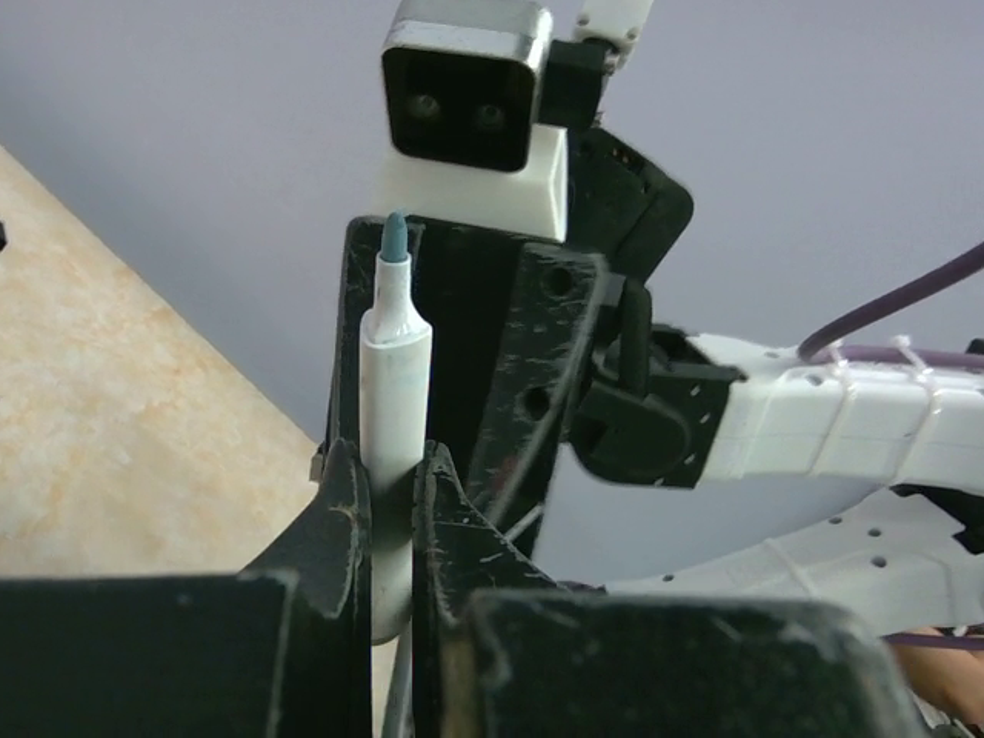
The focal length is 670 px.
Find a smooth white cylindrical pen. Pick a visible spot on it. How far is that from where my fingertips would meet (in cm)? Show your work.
Where the fingertips would meet: at (395, 455), depth ≈ 14.9 cm
Smooth white cylindrical pen: at (391, 357), depth ≈ 11.2 cm
Forward = object depth - fingertip depth = 11.2 - 14.9 = -3.7 cm
Right of the fingertips ≈ -0.1 cm
Down from the fingertips ≈ -2.1 cm
Distance = sqrt(forward^2 + right^2 + down^2) = sqrt((-3.7)^2 + (-0.1)^2 + (-2.1)^2) = 4.3 cm
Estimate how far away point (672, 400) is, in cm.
27.9
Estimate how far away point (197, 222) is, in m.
0.677
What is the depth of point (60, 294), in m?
0.503
